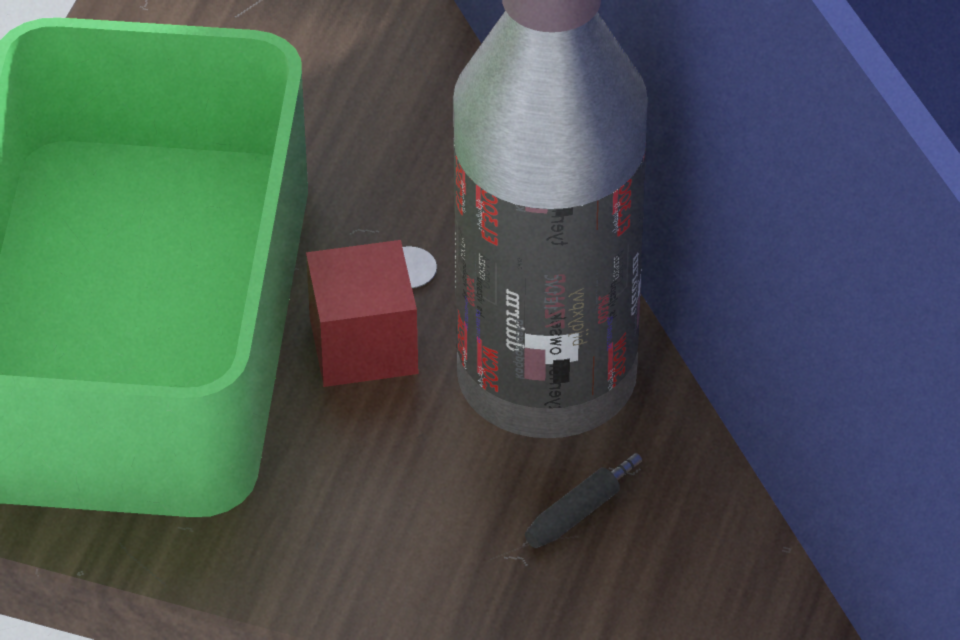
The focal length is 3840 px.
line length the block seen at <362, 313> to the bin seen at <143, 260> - 0.1 meters
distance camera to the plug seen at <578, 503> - 1.2 meters
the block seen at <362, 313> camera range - 1.3 meters
